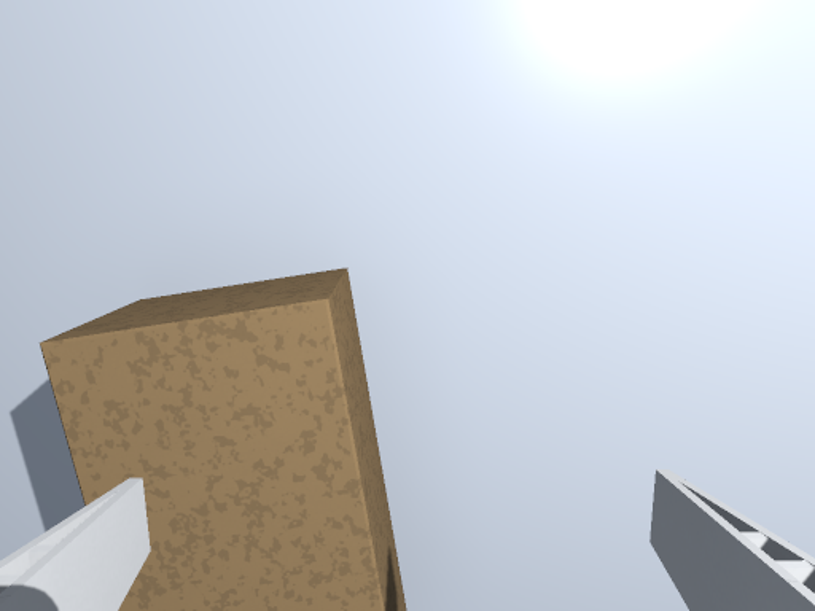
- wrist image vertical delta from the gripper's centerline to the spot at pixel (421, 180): 5.9 centimeters up
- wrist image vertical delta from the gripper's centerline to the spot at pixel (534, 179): 6.0 centimeters up
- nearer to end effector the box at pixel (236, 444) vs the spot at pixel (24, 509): The box
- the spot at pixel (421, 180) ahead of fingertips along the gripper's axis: 11.6 centimeters
